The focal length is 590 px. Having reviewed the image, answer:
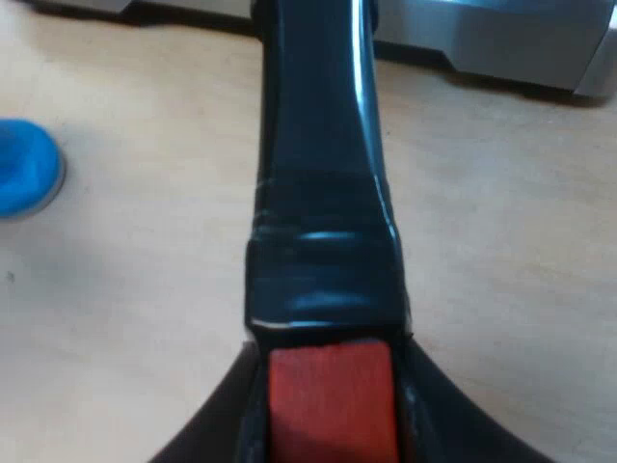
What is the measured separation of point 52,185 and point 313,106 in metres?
0.210

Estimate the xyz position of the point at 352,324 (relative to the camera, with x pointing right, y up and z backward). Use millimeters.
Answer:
(6, -13, -93)

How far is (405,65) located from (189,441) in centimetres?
27.2

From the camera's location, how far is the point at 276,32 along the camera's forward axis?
0.370 ft

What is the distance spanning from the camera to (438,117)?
0.987 ft

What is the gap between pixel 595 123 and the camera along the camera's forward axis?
0.298m

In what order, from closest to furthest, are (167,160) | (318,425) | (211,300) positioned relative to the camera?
1. (318,425)
2. (211,300)
3. (167,160)

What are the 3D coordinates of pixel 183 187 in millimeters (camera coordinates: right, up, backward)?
(-65, 27, -288)

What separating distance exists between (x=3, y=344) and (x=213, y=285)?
9.4cm

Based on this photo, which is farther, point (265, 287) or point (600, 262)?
point (600, 262)

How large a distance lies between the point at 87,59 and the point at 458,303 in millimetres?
229

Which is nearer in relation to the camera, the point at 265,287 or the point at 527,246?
the point at 265,287

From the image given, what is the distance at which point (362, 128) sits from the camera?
106mm

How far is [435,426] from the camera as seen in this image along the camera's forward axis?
7.6 centimetres

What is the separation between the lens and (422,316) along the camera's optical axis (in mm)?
265

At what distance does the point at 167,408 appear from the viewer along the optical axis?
0.252 metres

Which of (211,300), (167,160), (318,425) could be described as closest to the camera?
(318,425)

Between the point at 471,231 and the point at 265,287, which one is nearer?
the point at 265,287

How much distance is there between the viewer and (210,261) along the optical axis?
0.275m

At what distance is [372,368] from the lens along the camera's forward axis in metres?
0.092

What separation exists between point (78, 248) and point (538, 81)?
22.7 centimetres

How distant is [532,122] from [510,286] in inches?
3.50

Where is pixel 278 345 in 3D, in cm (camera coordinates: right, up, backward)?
(-0.6, -1.6, -9.2)
